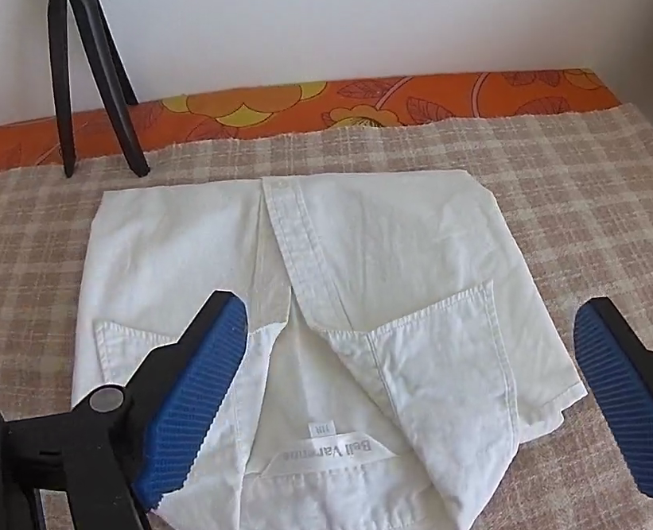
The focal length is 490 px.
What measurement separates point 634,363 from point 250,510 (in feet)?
0.589

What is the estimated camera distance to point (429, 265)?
0.268 metres

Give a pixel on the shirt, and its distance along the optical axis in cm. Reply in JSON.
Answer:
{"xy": [402, 242], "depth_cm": 27.9}

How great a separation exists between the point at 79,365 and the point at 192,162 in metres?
0.197

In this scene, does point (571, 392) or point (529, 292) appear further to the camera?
point (529, 292)

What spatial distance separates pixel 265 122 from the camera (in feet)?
1.343

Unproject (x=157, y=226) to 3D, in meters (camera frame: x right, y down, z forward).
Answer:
(-0.102, -0.020, 0.282)

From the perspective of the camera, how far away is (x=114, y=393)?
0.270ft

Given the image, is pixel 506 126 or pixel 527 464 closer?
pixel 527 464

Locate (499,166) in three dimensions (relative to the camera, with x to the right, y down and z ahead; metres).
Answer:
(0.132, -0.074, 0.356)

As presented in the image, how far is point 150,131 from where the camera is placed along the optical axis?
40.7cm

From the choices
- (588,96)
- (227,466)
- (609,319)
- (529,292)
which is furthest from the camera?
(588,96)

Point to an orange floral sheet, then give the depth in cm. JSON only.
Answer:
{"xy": [322, 107], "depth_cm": 42.0}

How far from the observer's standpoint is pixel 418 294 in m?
0.258

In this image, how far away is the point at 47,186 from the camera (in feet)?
1.188

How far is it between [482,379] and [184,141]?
0.987 feet

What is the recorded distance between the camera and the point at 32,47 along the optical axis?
366 millimetres

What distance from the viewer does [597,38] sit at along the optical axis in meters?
0.421

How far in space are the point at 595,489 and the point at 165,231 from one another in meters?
0.279
